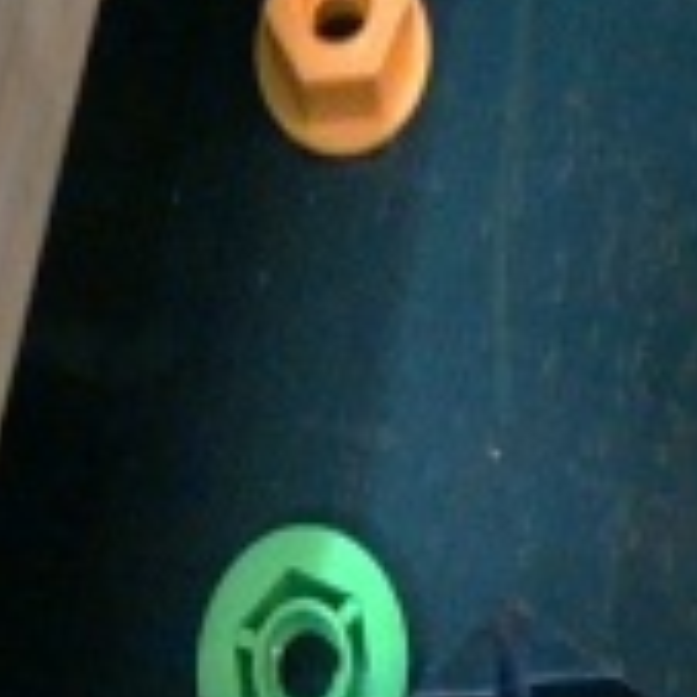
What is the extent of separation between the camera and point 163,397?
186 millimetres

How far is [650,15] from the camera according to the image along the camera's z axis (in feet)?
0.632

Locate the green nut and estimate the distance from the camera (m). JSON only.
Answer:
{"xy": [305, 681], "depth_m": 0.167}

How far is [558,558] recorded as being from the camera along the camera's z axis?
169mm

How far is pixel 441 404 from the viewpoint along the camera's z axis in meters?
0.179

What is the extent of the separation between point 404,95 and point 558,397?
5.3 cm

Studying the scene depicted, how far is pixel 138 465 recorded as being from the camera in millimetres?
183

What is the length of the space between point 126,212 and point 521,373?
0.079 meters

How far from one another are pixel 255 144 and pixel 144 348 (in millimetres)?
37

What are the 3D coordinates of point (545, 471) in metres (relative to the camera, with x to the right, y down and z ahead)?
(0.036, 0.017, 0.173)

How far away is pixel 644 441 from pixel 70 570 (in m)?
0.105

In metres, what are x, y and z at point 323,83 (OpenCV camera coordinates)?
(-0.004, -0.036, 0.185)

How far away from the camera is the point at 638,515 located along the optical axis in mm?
169

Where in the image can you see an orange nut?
(342, 27)

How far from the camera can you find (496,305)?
0.597 feet

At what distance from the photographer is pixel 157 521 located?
18.0 centimetres
